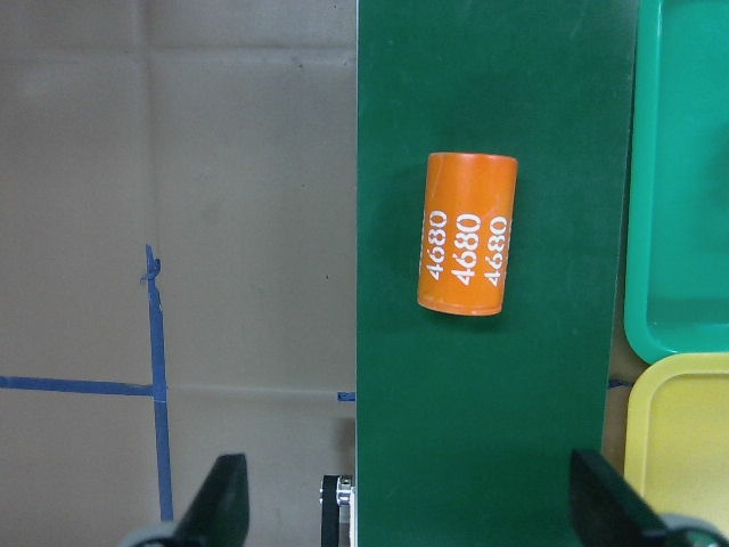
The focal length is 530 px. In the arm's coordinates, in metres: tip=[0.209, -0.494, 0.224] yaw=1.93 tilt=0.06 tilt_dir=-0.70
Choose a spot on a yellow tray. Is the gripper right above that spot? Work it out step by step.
Yellow tray: at (677, 443)
Spot straight below the gripper: (401, 341)
Offset right in the picture ≈ 0.200 m
Offset up in the picture ≈ -0.096 m
Picture right, in the arm's axes = (cos(yaw), sin(yaw)) = (cos(1.93), sin(1.93)) = (-0.352, 0.936)
Picture up, in the arm's axes = (-sin(yaw), cos(yaw)) = (-0.936, -0.352)
Move = offset right · picture right + offset up · picture up = 0.200 · (-0.352, 0.936) + (-0.096) · (-0.936, -0.352) = (0.019, 0.221) m
Target = tip + move = (0.209, -0.494) + (0.019, 0.221) = (0.228, -0.273) m
Length of the move = √(0.019² + 0.221²) = 0.222 m
Lined up (within 0.02 m)? 0.222 ≥ 0.02, so no
